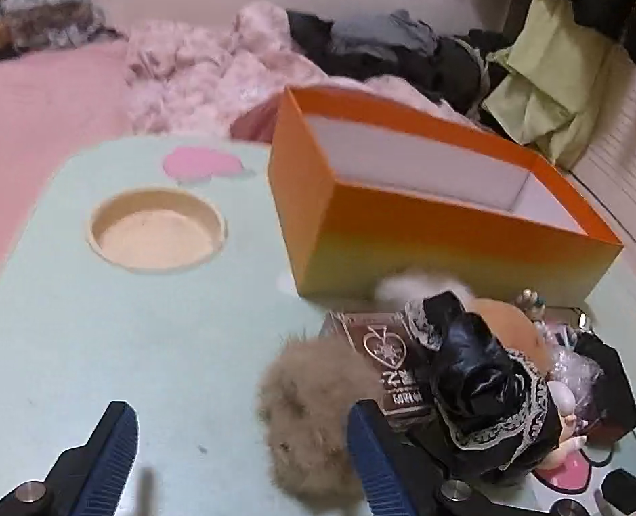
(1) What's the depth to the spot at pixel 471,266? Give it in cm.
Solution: 21.7 cm
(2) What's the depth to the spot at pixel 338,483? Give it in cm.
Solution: 12.3 cm
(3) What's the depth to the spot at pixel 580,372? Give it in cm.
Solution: 18.9 cm
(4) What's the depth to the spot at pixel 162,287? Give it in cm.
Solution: 19.0 cm
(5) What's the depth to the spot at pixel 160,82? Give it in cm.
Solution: 81.4 cm
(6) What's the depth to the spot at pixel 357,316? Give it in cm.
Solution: 18.1 cm
